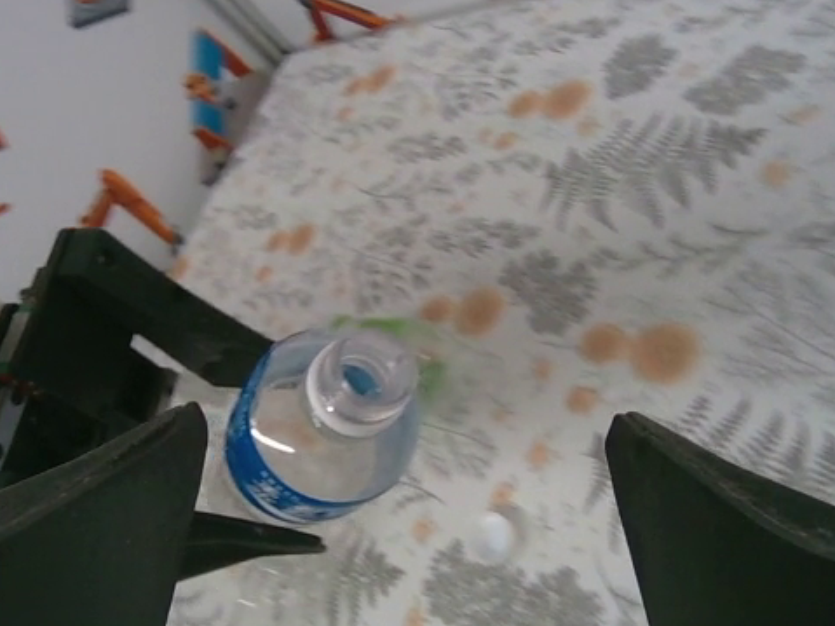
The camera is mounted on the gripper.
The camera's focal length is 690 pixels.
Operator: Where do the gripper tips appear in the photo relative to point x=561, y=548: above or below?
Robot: above
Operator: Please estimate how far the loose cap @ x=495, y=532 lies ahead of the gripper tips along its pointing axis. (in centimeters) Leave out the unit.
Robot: 9.8
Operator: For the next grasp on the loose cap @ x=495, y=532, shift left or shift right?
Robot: right
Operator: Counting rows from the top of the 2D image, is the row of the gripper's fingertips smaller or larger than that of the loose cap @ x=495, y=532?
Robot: smaller
